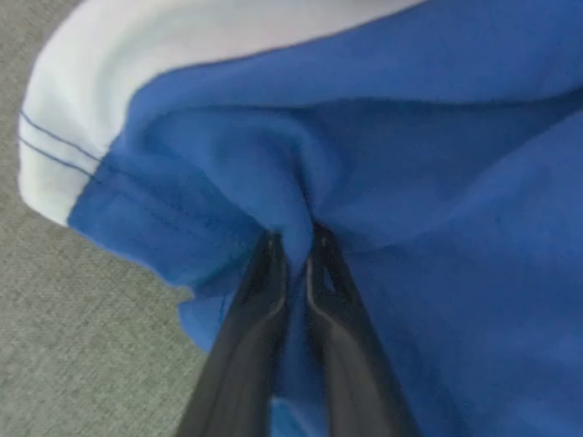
The point at 7,199 — depth? Use a full sentence.
The distance between the camera and the point at 7,199 comes out to 5.1 inches.

Along the viewing direction, how far away is the point at 252,324? Use a full sentence.
Along the camera's viewing axis, the point at 252,324 is 2.8 inches out.

If I'm looking through this camera, how far away is the point at 36,434? Use a full sentence.
From the lens, the point at 36,434 is about 5.2 inches away.

Compute the depth of the point at 4,311 in camera coordinates. Use a full sentence.
In camera coordinates, the point at 4,311 has a depth of 5.2 inches.

